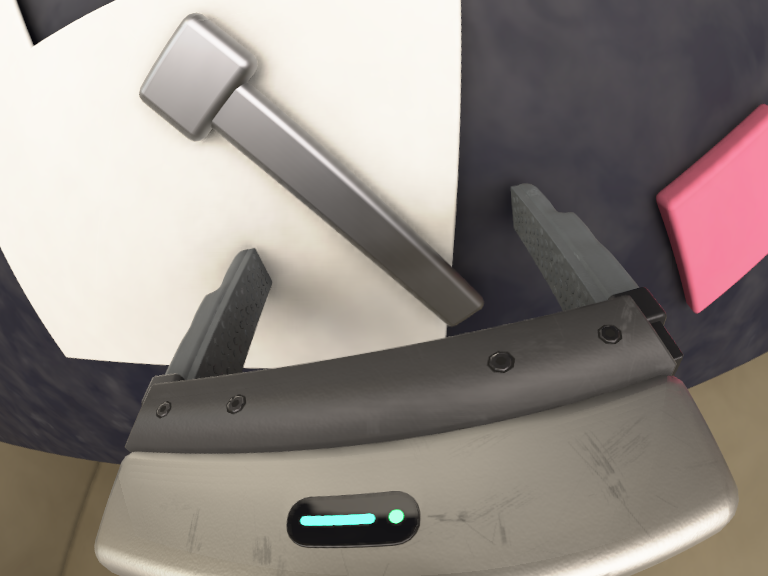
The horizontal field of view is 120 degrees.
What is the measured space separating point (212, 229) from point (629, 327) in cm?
15.3

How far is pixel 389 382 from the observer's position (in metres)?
0.062

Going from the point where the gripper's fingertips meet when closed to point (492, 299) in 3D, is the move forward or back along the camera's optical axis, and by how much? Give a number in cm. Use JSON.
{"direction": "forward", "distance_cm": 3.3}

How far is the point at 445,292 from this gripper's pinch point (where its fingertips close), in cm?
3.7

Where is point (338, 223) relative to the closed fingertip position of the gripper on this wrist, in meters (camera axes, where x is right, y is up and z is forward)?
(-0.017, 0.003, -0.013)

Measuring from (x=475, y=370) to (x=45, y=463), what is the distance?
2372 mm

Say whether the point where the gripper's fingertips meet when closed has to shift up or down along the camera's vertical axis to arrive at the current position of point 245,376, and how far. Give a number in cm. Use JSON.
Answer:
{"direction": "down", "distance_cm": 4.0}

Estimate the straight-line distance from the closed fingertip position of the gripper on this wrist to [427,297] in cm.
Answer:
3.4

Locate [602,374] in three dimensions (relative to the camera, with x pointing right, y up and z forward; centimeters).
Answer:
(3.5, -1.4, 5.1)

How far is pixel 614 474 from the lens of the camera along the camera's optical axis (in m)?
0.037

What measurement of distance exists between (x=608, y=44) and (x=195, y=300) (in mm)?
224

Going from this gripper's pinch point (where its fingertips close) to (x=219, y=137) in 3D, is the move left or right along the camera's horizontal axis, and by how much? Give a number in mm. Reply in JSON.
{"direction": "left", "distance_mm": 62}

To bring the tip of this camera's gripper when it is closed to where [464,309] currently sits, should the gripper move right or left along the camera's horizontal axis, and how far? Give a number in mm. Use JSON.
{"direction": "right", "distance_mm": 37}

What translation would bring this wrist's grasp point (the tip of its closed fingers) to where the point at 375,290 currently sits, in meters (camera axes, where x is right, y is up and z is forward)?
(-0.004, -0.023, 0.017)

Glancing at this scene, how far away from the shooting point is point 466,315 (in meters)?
0.168

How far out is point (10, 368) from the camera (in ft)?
0.788

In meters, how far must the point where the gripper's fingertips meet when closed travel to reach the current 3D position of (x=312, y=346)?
0.076

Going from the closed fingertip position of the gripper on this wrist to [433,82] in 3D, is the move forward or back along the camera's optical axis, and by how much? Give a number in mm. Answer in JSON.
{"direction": "back", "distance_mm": 38}

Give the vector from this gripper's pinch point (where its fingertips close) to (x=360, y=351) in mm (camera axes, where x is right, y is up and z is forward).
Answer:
(-12, -56, 42)

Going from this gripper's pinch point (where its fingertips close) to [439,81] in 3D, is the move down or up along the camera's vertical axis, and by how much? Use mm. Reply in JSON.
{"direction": "up", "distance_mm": 50}
